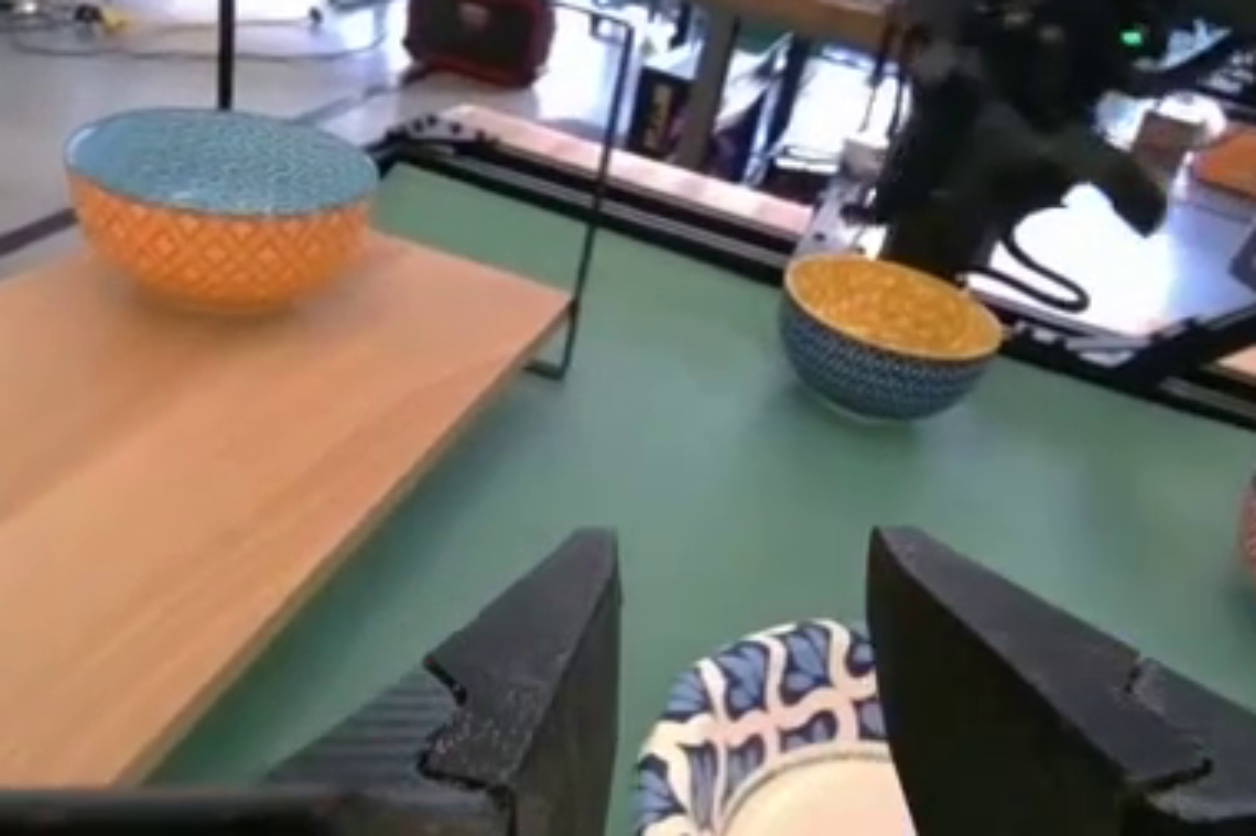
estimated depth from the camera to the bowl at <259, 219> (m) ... 0.409
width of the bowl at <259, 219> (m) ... 0.109
